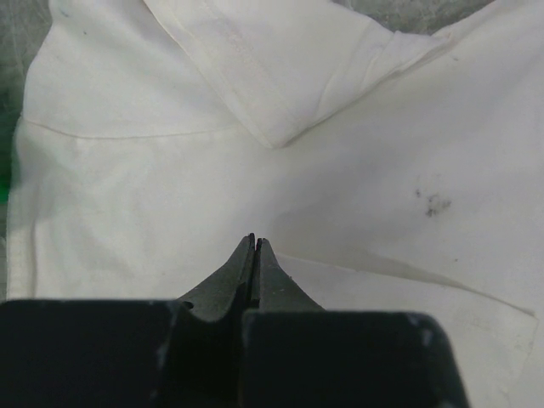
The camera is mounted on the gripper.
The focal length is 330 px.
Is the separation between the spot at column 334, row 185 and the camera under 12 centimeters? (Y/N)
N
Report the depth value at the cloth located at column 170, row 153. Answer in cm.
18.3 centimeters
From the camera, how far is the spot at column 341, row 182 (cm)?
18.9 centimeters
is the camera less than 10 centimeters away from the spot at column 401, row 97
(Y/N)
N
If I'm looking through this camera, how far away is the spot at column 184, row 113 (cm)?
17.9 centimeters
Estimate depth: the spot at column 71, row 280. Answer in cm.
19.1 centimeters
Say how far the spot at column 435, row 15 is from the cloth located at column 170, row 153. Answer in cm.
16.3 centimeters
